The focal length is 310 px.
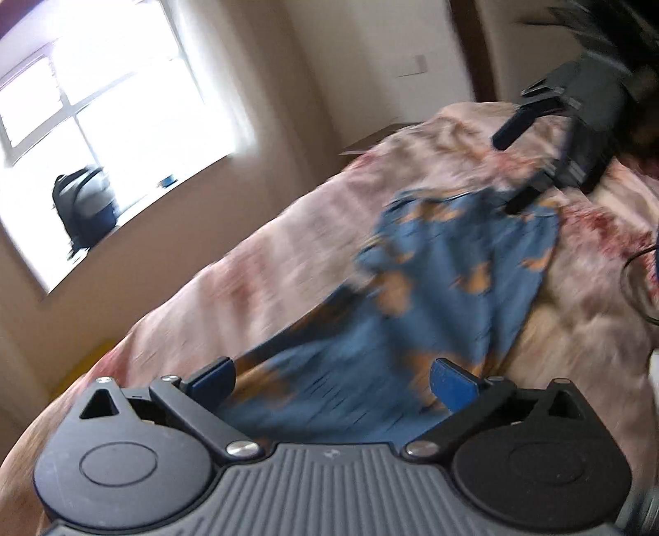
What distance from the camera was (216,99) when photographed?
4.276 ft

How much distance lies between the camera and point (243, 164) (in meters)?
1.545

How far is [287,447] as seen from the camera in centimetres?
6.0

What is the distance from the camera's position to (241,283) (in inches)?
15.71

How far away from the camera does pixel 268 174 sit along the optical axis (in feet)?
5.197

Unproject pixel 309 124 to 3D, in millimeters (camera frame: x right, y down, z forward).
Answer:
(-133, -908, 1572)

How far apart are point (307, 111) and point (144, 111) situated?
1.182m

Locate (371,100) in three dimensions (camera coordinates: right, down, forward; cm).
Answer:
(19.6, -94.3, 136.3)

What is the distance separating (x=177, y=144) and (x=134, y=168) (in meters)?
0.348

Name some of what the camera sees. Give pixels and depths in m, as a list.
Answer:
- bed (288, 264): 0.398 m
- pants (445, 288): 0.290 m
- backpack (84, 205): 1.130 m

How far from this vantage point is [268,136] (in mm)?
1484

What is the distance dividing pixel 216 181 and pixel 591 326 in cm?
165.5

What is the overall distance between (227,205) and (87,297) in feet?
3.026

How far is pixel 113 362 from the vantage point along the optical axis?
35.0 centimetres

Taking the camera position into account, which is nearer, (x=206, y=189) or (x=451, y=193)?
(x=451, y=193)

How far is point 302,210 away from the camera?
0.479 metres

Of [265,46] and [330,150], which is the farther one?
[330,150]

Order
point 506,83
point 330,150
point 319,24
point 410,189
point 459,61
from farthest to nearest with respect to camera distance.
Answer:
point 330,150 > point 319,24 > point 459,61 > point 506,83 > point 410,189
